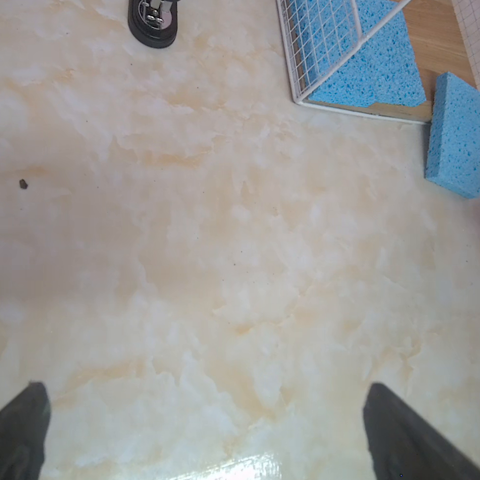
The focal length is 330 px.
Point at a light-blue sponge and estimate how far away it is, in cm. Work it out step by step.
Location: (459, 108)
Endpoints: (452, 190), (464, 81)
Size in pixels = sqrt((464 - 452)^2 + (190 - 81)^2) = 110 px
True size ≈ 12.8 cm
Distance = focal length * true size / size in pixels = 330 * 12.8 / 110 = 38.4 cm
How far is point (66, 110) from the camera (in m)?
0.240
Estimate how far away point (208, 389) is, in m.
0.231
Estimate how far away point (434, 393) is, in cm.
30.6
